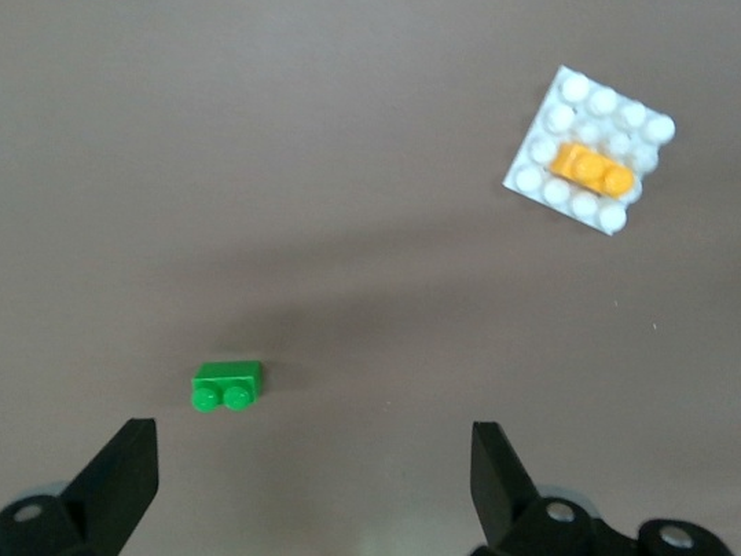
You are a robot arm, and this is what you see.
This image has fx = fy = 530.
(1) Estimate the straight-line distance from the gripper tips to the yellow block located at 576,163. Roughly is fine.
Solution: 43cm
(2) Is the green brick located at 223,383 right of the gripper or left of it?
Solution: left
(3) I need the approach-axis distance from the fingertips to the green brick located at 223,383. Roughly is fine.
Solution: 36cm
